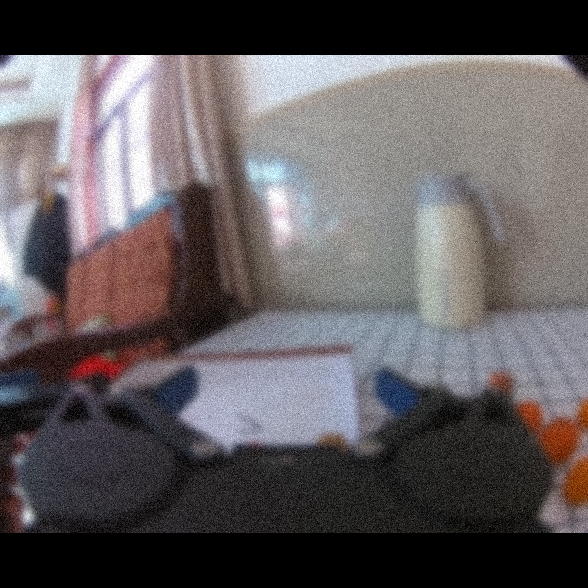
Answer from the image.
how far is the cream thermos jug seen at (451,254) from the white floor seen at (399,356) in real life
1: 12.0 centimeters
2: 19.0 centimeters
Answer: 2: 19.0 centimeters
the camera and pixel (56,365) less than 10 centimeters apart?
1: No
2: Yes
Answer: 1: No
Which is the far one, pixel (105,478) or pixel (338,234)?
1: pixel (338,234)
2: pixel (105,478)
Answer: 1: pixel (338,234)
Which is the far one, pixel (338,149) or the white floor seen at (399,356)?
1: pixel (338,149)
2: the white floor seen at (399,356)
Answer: 1: pixel (338,149)
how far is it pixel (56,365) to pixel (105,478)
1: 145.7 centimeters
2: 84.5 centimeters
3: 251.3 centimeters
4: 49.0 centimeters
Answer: 4: 49.0 centimeters
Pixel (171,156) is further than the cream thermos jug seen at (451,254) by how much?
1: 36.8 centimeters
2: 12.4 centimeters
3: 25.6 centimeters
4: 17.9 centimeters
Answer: 1: 36.8 centimeters
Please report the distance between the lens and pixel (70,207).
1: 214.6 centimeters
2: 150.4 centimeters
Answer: 2: 150.4 centimeters
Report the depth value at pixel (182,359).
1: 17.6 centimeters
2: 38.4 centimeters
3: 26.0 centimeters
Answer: 2: 38.4 centimeters
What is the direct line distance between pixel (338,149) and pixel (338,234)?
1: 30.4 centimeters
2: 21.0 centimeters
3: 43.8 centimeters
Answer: 2: 21.0 centimeters
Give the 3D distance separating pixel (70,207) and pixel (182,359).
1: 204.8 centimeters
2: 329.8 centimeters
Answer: 1: 204.8 centimeters
